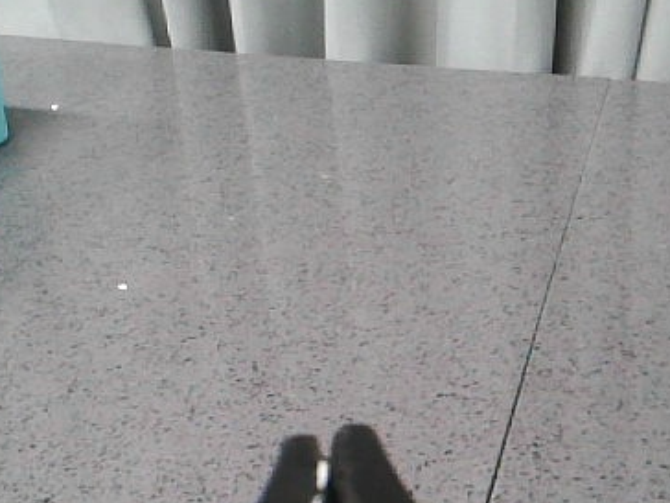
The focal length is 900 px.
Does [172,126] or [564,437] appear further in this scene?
[172,126]

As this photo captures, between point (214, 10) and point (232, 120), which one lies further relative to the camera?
point (214, 10)

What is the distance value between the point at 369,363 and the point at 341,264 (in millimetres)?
85

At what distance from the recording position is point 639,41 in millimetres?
667

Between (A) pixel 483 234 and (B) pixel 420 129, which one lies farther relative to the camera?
(B) pixel 420 129

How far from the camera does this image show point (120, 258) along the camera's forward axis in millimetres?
506

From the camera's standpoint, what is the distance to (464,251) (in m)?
0.49

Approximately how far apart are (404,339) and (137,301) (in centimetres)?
14.3

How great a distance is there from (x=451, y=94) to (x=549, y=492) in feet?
1.27

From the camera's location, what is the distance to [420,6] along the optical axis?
2.388ft

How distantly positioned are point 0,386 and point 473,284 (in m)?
0.23

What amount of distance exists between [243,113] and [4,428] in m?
0.34

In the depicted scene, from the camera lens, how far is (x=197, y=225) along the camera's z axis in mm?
533

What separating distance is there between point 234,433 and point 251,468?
0.074 feet

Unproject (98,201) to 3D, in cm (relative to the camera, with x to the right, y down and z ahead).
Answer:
(-14.8, -3.1, 56.4)

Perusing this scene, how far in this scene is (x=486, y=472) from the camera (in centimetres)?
35.7

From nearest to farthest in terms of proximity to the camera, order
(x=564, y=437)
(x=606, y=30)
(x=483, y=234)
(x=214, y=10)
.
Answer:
(x=564, y=437)
(x=483, y=234)
(x=606, y=30)
(x=214, y=10)

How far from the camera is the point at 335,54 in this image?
0.76 metres

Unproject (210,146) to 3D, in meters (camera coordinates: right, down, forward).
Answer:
(-0.086, -0.072, 0.622)

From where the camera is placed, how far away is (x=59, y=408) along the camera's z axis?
0.40m

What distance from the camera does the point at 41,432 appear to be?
390 millimetres

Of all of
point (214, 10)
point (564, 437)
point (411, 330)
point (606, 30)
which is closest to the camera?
point (564, 437)

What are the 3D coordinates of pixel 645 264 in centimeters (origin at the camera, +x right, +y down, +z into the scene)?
(16.0, 0.7, 47.1)
